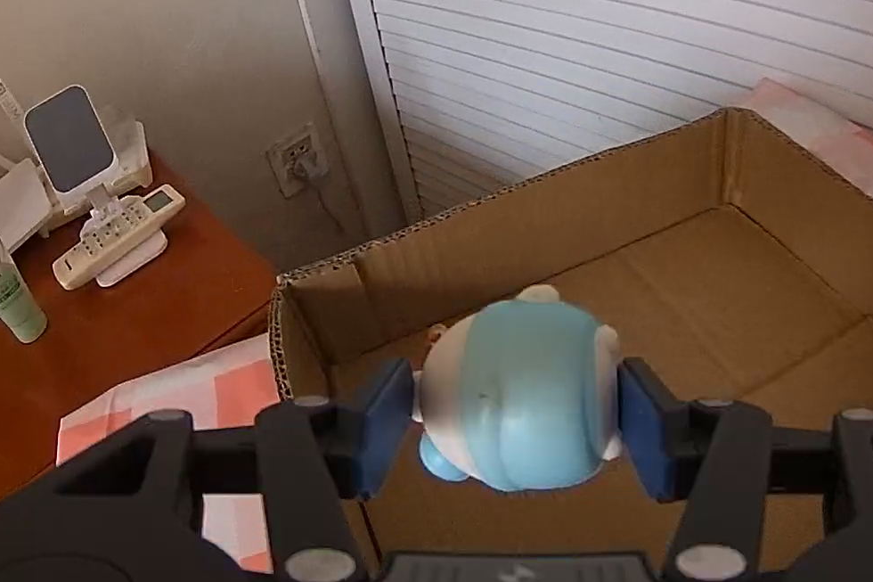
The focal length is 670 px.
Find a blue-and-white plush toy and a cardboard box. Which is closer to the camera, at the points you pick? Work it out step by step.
Blue-and-white plush toy: pixel (515, 401), depth ≈ 12.2 cm
Cardboard box: pixel (733, 260), depth ≈ 33.1 cm
Depths: 12.2 < 33.1
Closer: blue-and-white plush toy
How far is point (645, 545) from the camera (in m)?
0.222
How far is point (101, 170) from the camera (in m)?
0.476
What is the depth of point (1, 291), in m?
0.402
